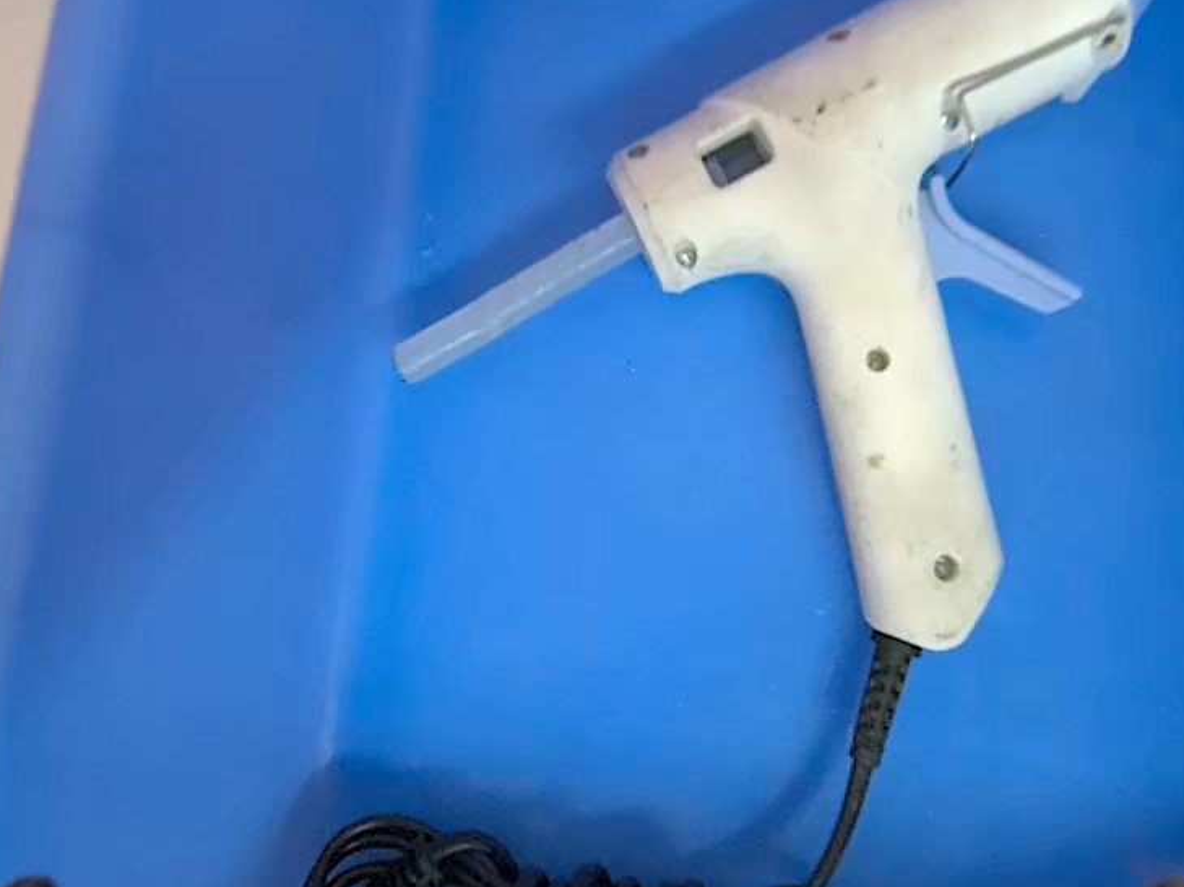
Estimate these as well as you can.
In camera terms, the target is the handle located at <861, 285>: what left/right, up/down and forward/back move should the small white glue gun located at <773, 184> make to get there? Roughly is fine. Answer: Right by 22 mm / down by 25 mm / back by 3 mm
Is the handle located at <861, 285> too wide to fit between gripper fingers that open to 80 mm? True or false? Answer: False
